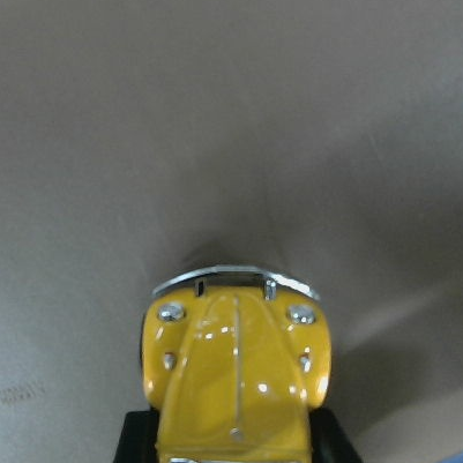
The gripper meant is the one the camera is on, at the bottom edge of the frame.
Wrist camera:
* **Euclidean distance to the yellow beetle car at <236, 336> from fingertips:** 4.4 cm
